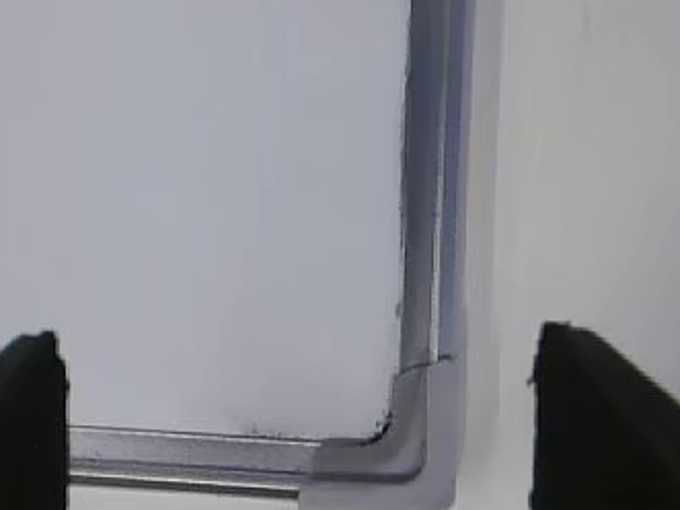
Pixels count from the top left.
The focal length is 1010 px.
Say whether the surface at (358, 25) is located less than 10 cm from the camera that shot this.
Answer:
No.
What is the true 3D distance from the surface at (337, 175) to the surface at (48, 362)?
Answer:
22.3 cm.
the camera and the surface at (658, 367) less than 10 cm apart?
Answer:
No.
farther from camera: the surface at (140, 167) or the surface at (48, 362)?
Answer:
The surface at (140, 167).
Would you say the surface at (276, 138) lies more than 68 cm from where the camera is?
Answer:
No.
